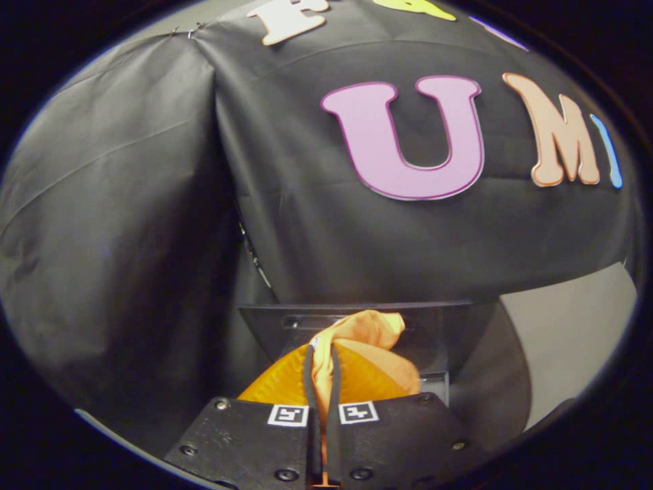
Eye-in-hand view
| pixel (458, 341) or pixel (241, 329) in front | pixel (458, 341) |
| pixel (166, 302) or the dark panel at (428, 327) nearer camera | dark panel at (428, 327) |
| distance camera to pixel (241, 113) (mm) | 370 |
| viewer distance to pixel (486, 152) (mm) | 305 |
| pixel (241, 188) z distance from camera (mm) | 423 |
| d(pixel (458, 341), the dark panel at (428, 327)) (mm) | 69 |
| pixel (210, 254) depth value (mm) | 397 |
